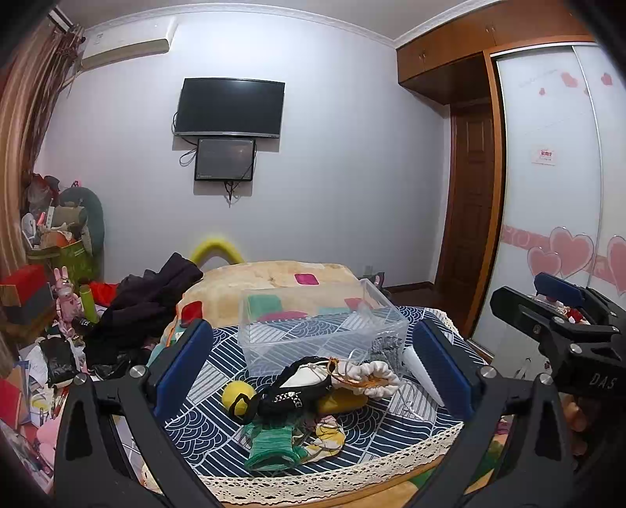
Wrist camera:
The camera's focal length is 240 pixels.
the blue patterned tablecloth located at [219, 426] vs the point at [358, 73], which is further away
point at [358, 73]
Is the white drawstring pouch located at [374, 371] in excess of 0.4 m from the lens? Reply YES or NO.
NO
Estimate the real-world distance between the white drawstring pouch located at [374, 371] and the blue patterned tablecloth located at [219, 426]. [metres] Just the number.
0.21
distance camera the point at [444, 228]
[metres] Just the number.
2.22
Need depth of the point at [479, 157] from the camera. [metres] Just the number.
1.70
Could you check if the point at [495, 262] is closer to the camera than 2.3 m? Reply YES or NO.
YES
